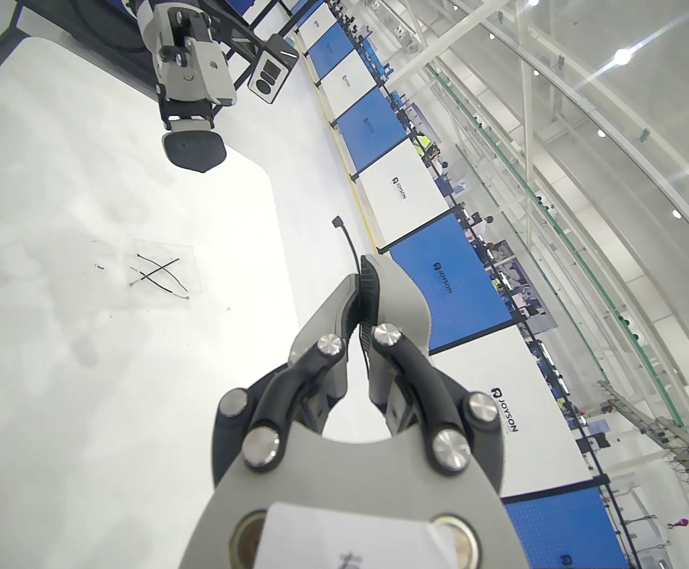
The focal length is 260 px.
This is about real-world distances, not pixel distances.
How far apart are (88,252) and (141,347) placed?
15.9 centimetres

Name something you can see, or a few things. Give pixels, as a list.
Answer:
- zip tie (345, 233)
- loose zip ties (162, 268)

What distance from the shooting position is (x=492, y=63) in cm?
485.6

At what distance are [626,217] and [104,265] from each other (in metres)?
6.096

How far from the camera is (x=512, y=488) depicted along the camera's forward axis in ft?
7.390

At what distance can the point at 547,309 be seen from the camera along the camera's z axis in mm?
4267

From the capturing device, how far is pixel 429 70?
214.25 inches

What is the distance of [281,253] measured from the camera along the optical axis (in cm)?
73.1

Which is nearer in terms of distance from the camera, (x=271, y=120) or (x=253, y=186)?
(x=253, y=186)

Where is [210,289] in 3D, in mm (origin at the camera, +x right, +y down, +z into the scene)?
(-275, 27, 494)

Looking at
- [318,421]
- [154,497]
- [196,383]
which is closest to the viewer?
[318,421]

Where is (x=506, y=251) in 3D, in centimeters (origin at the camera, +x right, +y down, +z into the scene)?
(287.0, -45.6, 474.4)

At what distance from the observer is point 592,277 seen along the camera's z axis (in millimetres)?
4275

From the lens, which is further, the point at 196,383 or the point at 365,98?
the point at 365,98

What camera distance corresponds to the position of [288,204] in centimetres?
244.0

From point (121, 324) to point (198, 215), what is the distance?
28.5 cm

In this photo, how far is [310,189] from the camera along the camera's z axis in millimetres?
3002

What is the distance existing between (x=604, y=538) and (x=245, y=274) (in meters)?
3.228
